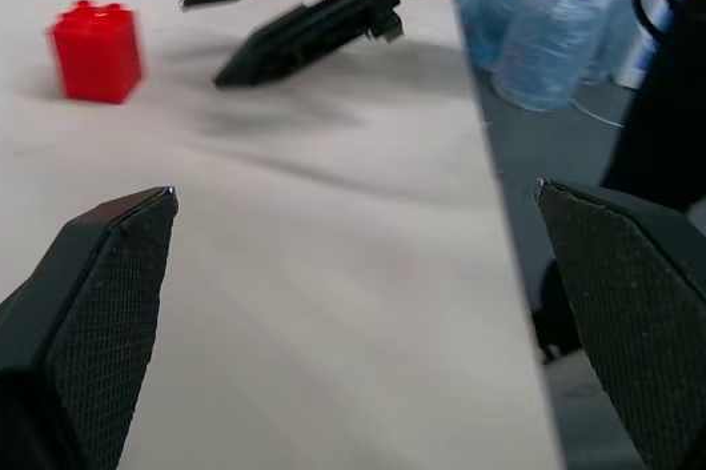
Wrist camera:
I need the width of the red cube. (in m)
0.036 m

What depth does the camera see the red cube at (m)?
0.231 m

